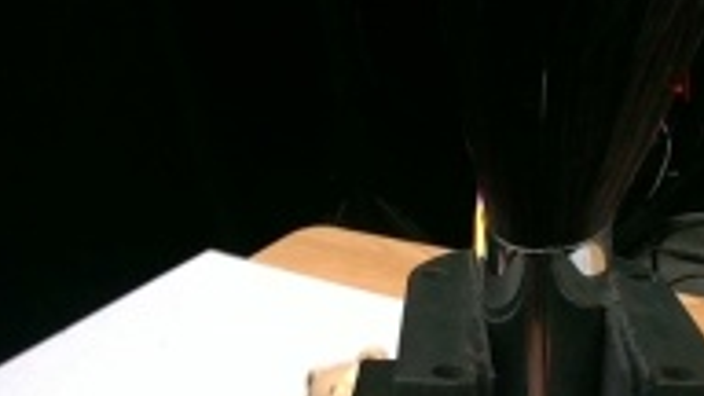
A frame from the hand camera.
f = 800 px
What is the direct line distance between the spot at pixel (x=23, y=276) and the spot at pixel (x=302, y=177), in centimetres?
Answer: 54.0cm.
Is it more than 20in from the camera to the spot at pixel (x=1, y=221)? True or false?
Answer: True.
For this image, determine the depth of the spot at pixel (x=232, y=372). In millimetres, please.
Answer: 444mm.
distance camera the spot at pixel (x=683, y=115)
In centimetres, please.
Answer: 185.3cm.
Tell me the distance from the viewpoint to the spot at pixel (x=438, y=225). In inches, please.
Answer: 62.2in.
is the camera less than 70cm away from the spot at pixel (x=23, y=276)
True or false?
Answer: False.
